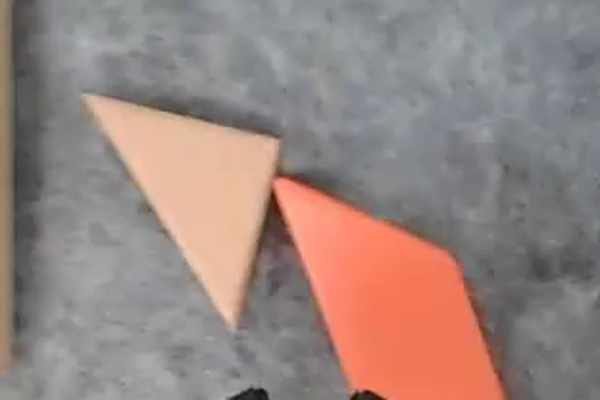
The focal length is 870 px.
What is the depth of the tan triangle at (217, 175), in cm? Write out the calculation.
True span ≈ 2.4 cm
Edge pixels: (158, 214), (274, 139)
Span in the image = √((274 − 158)² + (214 − 139)²) = 138 px
Depth = focal length × true span / span in the image = 870 × 2.4 / 138 = 15.1 cm
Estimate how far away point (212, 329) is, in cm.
16.3
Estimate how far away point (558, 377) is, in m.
0.167
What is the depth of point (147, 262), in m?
0.161
